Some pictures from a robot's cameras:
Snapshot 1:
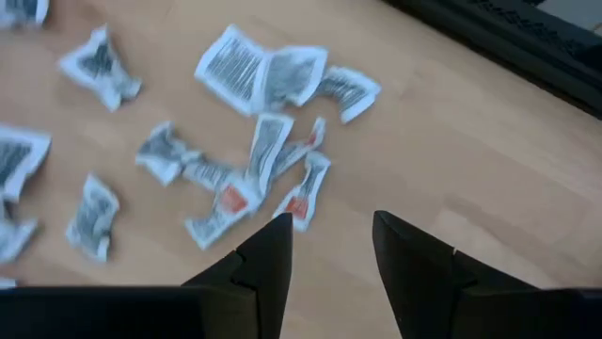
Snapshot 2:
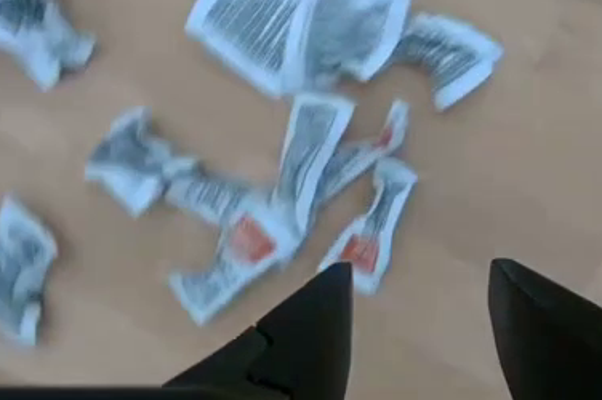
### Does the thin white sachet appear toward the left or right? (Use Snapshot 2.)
Left.

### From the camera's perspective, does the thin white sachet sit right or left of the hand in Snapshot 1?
Left.

